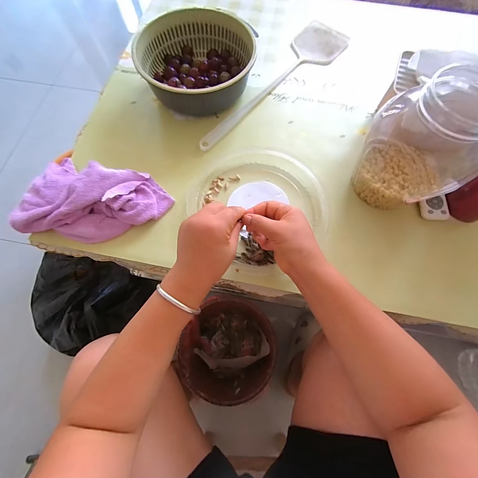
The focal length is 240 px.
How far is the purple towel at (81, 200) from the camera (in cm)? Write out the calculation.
Opposite edges: (26, 190), (167, 211)
Actual size ≈ 23.2 cm
Size in pixels = √((167 - 26)² + (211 - 190)²) = 143 px
Depth = focal length × actual size / size in pixels = 240 × 23.2 / 143 = 38.9 cm
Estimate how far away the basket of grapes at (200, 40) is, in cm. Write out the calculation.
Opposite edges: (131, 57), (256, 57)
Actual size ≈ 24.5 cm
Size in pixels = 256 - 131 = 125 px
Depth = focal length × actual size / size in pixels = 240 × 24.5 / 125 = 47.0 cm
